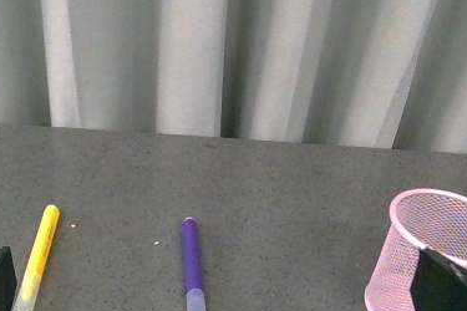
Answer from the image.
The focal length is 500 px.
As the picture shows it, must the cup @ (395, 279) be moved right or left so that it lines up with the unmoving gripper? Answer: left
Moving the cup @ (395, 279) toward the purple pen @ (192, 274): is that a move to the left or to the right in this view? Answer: left
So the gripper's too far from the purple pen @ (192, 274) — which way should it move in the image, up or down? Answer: down
